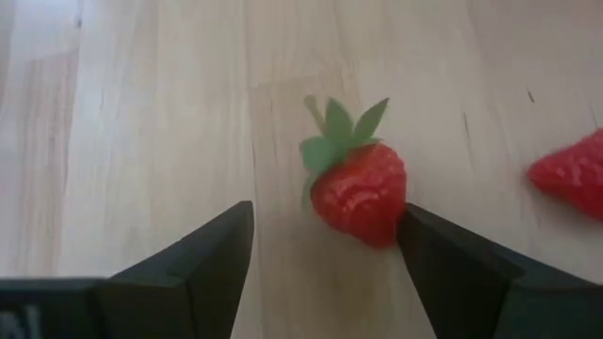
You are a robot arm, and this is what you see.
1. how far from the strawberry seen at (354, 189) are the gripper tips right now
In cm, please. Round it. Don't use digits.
two centimetres
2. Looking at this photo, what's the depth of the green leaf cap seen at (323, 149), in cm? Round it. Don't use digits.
eleven centimetres
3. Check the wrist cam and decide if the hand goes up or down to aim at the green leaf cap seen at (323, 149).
up
